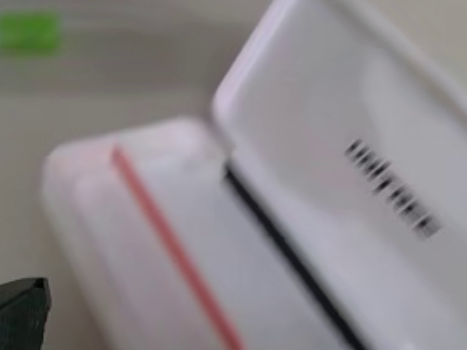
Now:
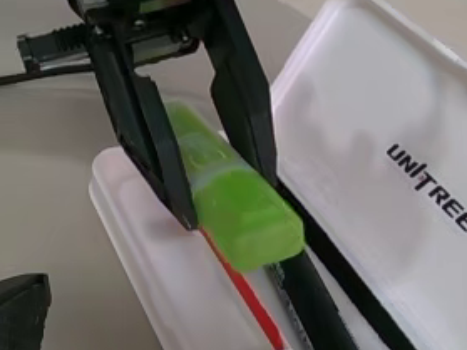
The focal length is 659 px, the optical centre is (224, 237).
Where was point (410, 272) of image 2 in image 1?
[371, 276]
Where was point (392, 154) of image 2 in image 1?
[355, 151]
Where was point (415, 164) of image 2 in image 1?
[379, 162]
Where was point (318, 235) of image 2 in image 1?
[278, 238]
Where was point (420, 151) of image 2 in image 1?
[383, 148]
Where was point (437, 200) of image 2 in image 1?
[400, 201]
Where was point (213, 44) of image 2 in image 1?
moved
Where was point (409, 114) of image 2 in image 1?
[369, 112]
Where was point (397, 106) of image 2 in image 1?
[357, 102]
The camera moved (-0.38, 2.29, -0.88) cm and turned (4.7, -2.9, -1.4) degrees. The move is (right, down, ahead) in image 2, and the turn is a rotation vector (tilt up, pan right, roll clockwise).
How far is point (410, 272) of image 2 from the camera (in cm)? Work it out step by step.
Same point in image 1: (371, 276)
Lens distortion: small
Corrected for the turn = (371, 276) rotated by (-4.7, 2.9, 1.4) degrees = (406, 336)
Disparity in y = 336 - 272 = 64 px
Pixels from centre = 336 - 237 = 99 px
Depth = (focal length * move down - pixels from centre * move ahead) / disparity = (659 * 2.29 - 99 * (-0.88)) / 64 = (1509.11 - (-87.12)) / 64 = 1596.23 / 64 = 24.9 cm
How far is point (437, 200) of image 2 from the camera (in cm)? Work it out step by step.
Same point in image 1: (400, 201)
Lens distortion: small
Corrected for the turn = (400, 201) rotated by (-4.7, 2.9, 1.4) degrees = (436, 260)
Disparity in y = 260 - 200 = 60 px
Pixels from centre = 260 - 237 = 23 px
Depth = (focal length * move down - pixels from centre * move ahead) / disparity = (659 * 2.29 - 23 * (-0.88)) / 60 = (1509.11 - (-20.24)) / 60 = 1529.35 / 60 = 25.5 cm
